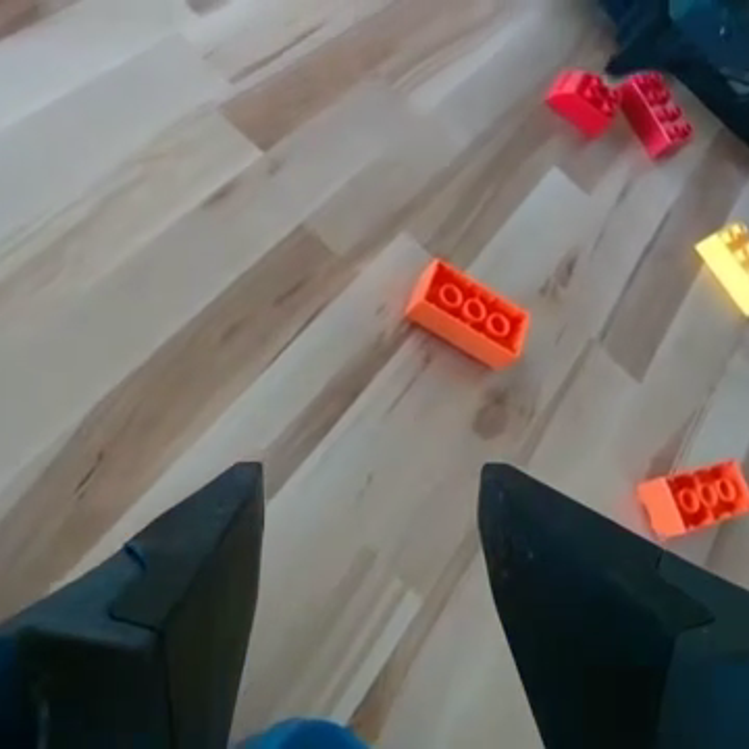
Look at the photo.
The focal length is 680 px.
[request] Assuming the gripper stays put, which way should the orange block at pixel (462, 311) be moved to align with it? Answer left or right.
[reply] left
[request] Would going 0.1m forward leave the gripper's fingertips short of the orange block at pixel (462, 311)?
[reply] yes
